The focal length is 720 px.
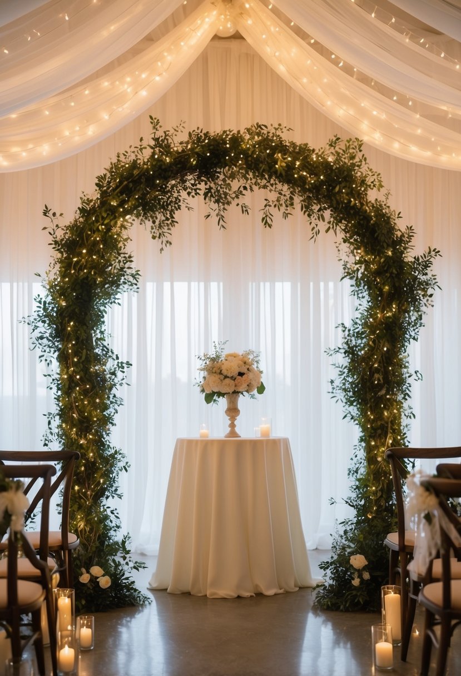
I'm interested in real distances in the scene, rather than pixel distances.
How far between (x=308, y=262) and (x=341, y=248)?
13.5 inches

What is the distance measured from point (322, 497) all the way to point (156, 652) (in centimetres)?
332

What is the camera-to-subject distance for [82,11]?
13.3 feet

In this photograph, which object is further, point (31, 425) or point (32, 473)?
point (31, 425)

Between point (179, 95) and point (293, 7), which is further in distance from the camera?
point (179, 95)

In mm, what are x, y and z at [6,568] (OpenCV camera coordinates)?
(-1118, 1153, 3568)

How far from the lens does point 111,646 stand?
3902mm

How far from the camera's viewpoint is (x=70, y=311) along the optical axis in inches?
187

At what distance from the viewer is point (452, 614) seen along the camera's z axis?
277 centimetres

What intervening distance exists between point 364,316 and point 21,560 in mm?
2695

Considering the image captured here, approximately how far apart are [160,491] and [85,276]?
270 cm

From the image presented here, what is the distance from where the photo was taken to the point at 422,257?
486cm

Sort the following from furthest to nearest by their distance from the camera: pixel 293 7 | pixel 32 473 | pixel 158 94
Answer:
1. pixel 158 94
2. pixel 293 7
3. pixel 32 473

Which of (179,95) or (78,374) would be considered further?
(179,95)

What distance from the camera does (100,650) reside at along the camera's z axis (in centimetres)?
383

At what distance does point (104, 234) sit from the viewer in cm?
482

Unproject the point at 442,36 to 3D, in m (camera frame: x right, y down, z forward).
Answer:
(1.84, -2.60, 6.18)

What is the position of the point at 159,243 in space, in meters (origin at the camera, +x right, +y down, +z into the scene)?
(-0.69, -0.91, 6.90)

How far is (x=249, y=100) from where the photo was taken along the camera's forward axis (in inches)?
275

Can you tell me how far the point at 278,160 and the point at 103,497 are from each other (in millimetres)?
2598

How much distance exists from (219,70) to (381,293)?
3.32 m

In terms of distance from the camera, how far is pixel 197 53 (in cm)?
510

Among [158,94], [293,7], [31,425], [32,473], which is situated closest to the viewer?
[32,473]
